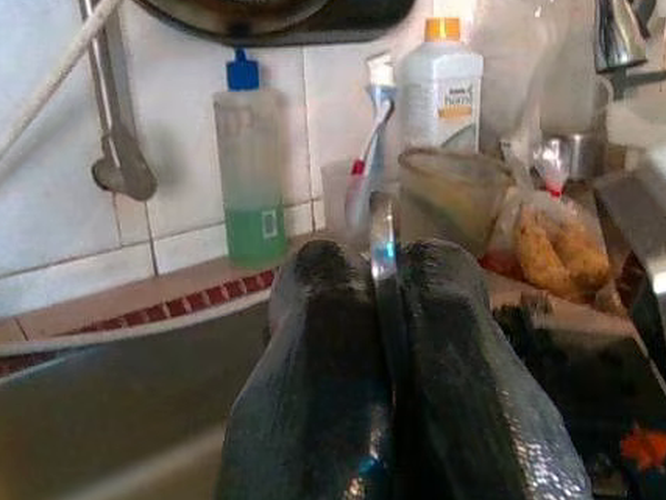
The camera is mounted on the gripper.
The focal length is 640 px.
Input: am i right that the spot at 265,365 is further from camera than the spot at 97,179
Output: no
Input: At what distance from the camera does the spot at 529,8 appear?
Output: about 27.5 inches
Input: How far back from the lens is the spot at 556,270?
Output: about 22.4 inches
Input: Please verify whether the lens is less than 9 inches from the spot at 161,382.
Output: no
